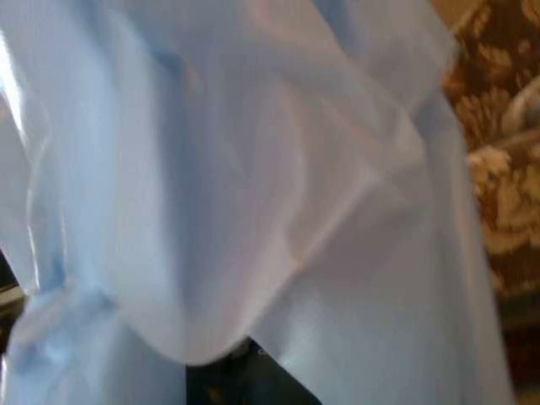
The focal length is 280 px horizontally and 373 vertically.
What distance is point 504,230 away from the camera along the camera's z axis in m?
0.55

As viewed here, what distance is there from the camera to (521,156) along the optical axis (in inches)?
22.75

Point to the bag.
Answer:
[253,186]

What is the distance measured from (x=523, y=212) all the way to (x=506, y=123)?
1.649 ft

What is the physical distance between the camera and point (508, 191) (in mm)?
558

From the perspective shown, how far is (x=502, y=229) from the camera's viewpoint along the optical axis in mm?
552

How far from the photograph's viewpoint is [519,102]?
83.9 cm

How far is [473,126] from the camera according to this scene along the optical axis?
3.500 ft

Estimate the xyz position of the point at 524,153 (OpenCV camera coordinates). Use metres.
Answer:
(0.534, -0.087, 0.579)

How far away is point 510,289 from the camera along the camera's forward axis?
54.5cm

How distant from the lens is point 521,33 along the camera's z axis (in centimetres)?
107.4

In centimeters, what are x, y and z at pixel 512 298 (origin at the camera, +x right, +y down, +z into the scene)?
(48.3, 13.8, 55.0)
